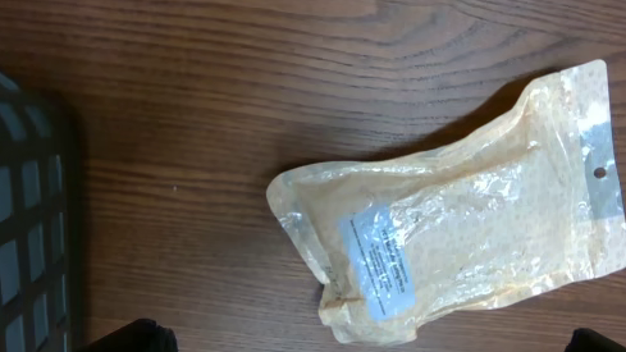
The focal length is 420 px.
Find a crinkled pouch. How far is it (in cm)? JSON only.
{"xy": [467, 224], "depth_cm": 26.9}
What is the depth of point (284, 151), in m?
0.28
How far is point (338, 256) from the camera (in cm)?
26.4
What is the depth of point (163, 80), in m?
0.26
